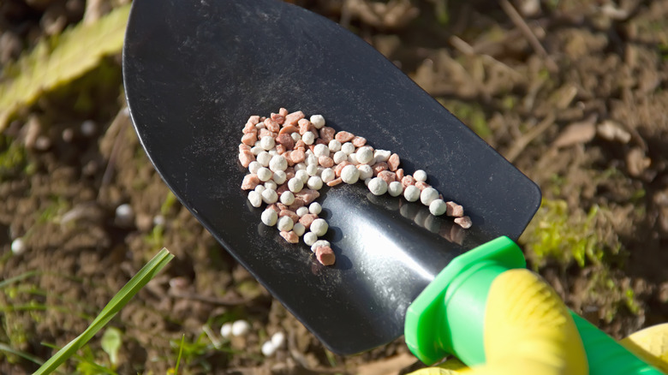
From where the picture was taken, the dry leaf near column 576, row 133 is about 24.2 centimeters away.
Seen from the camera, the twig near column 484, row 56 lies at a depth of 26.3 centimeters.
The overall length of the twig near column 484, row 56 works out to 2.7 centimeters.
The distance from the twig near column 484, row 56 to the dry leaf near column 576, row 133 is 4.1 centimeters.
